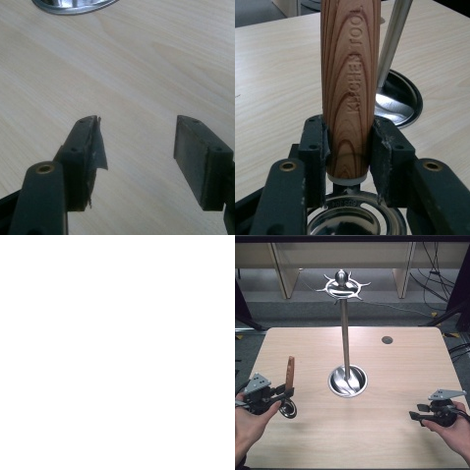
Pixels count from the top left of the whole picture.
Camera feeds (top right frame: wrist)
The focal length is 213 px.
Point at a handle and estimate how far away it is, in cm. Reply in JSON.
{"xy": [349, 88], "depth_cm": 9.0}
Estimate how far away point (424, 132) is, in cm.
29.7
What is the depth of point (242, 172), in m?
0.235
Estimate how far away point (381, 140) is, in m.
0.087
